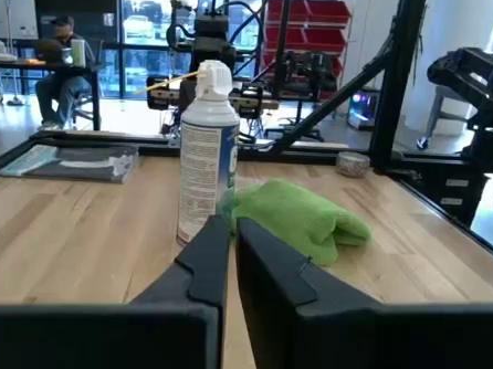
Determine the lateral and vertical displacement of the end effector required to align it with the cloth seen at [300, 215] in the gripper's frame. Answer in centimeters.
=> right 10.3 cm, then down 13.1 cm
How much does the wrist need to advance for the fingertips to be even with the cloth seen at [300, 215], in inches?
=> 10.8 in
